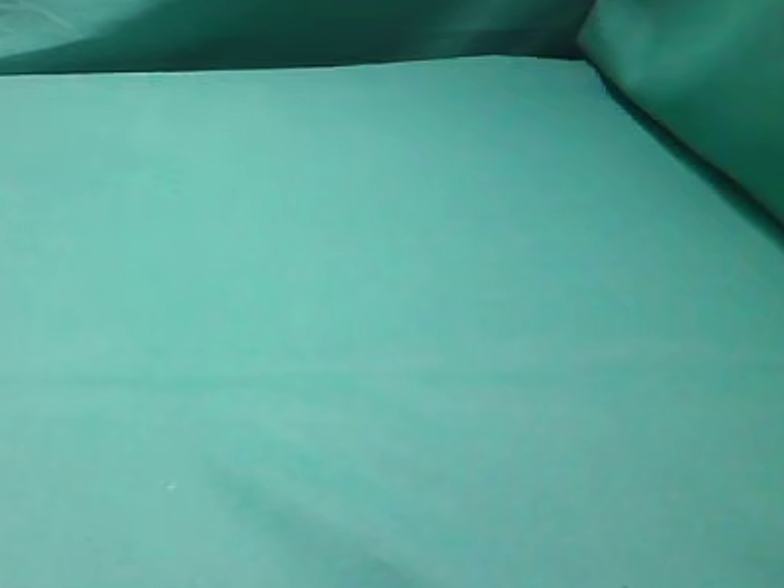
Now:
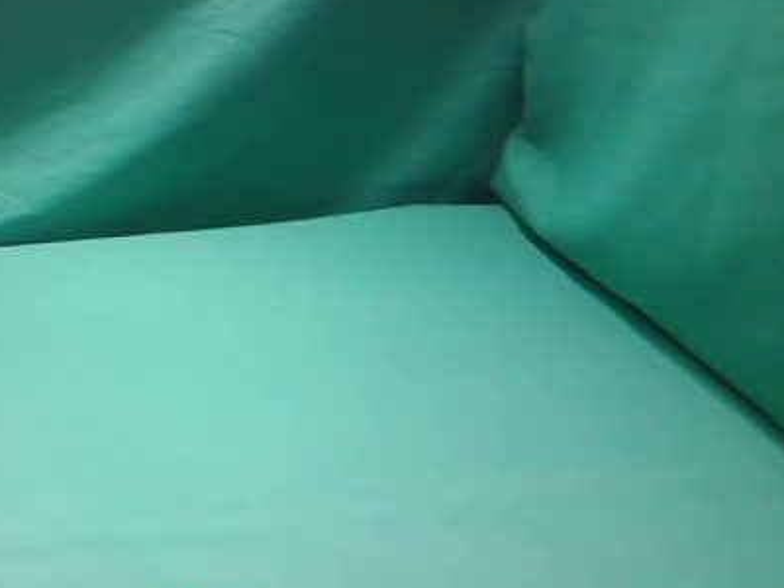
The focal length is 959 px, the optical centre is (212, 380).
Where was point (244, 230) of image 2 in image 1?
[307, 72]
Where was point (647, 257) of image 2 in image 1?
[746, 121]
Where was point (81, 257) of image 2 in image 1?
[134, 90]
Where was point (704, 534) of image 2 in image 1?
[780, 410]
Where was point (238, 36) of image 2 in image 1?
out of view
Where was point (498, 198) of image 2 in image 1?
[585, 54]
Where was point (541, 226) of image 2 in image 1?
[630, 84]
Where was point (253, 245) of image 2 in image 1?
[317, 89]
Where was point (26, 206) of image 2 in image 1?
[78, 32]
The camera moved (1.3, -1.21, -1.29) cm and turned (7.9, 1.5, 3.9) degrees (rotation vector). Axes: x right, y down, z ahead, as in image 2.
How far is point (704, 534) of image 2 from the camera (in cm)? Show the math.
Match in image 1: (780, 410)
Lens distortion: small
Corrected for the turn = (780, 410) rotated by (-7.9, -1.5, -3.9) degrees = (758, 504)
Shift in x = 758 - 704 = 54 px
Pixels from centre = 758 - 212 = 546 px
Depth = (focal length · move right - pixels from centre · move ahead) / shift = (959 · 1.3 - 546 · (-1.29)) / 54 = (1246.7 - (-704.34)) / 54 = 1951.04 / 54 = 36.1 cm
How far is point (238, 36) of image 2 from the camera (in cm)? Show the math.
Match in image 1: out of view, so can't triangulate
Depth by eye ≈ 65.9 cm
